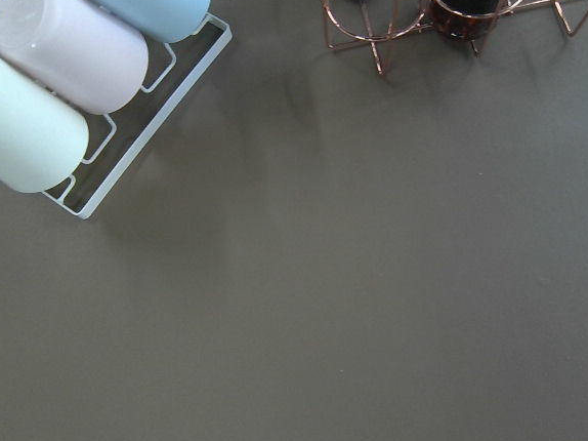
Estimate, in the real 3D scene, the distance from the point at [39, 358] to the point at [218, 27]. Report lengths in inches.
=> 13.8 in.
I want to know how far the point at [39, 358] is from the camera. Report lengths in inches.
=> 16.4 in.
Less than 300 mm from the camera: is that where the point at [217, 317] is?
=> No.
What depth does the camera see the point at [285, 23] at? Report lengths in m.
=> 0.474 m.
